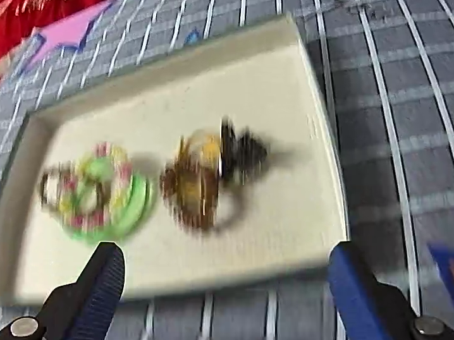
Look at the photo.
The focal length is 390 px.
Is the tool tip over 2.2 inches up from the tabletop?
yes
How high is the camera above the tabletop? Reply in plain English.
It's 8.1 inches up.
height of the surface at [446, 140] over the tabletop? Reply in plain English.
It's 0.0 inches up.
